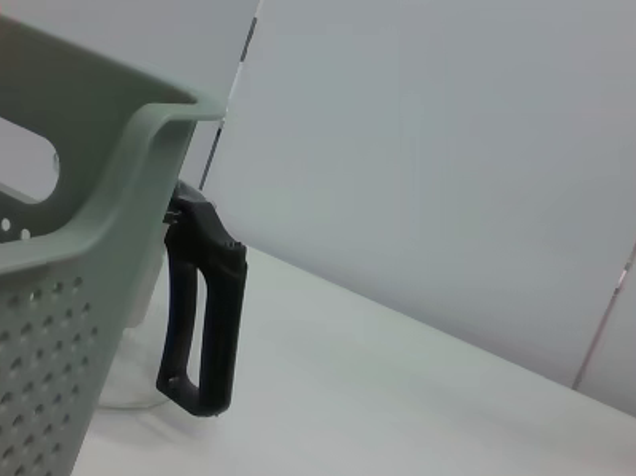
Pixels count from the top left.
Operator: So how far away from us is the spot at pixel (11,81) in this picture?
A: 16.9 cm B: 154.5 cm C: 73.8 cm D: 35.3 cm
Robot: D
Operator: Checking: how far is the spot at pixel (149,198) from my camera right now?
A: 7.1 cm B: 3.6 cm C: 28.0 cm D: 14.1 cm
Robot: C
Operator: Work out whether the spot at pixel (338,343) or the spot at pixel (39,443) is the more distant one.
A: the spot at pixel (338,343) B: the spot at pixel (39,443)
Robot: A
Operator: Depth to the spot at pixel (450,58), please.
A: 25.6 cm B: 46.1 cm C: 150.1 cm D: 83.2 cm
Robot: D
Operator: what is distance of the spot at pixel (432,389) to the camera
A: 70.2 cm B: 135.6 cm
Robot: A
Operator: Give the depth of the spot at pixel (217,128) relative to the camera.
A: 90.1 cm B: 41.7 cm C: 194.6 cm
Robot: A
